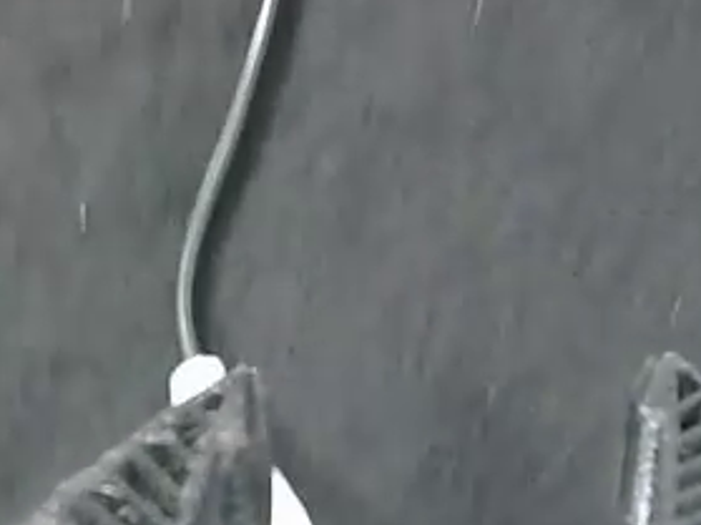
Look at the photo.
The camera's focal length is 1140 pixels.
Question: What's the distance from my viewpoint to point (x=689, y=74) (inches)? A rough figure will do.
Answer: 7 in.

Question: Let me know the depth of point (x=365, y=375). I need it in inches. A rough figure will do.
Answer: 7 in.

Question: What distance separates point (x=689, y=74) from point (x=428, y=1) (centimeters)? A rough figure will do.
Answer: 4 cm.

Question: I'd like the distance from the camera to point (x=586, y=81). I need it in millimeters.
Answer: 182 mm.

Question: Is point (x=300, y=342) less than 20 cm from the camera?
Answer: Yes.

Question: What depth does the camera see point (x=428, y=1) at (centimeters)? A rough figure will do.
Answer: 18 cm.

